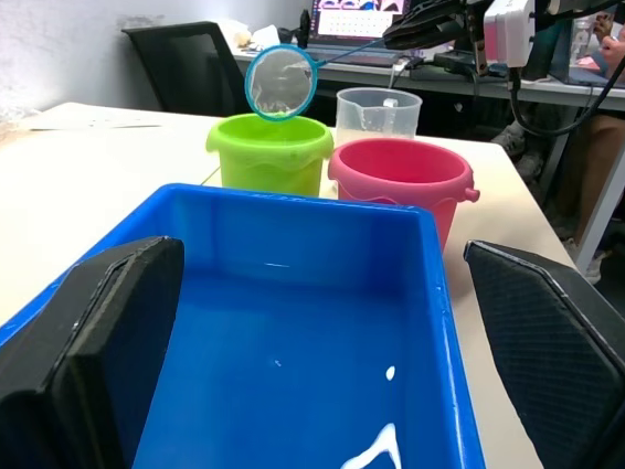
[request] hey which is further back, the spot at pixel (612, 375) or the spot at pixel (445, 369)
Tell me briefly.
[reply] Looks like the spot at pixel (445, 369).
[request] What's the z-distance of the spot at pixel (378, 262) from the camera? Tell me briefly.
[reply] 309 millimeters or so.
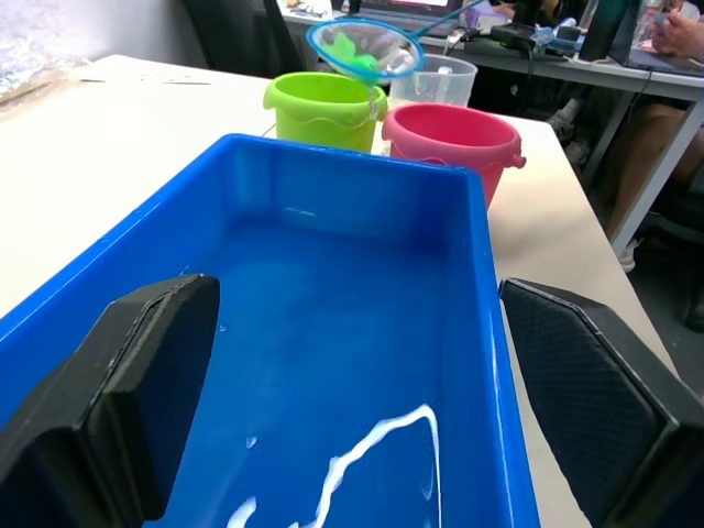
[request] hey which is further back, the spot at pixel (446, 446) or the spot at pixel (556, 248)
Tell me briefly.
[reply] Looks like the spot at pixel (556, 248).
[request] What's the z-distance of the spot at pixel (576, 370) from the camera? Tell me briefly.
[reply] 70 millimeters or so.
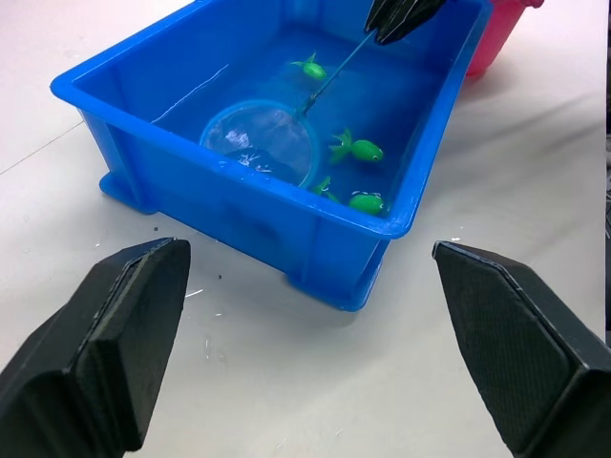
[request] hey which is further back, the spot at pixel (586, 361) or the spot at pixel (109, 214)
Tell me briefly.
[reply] Looks like the spot at pixel (109, 214).
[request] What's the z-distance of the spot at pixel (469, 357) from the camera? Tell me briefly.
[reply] 80 millimeters or so.
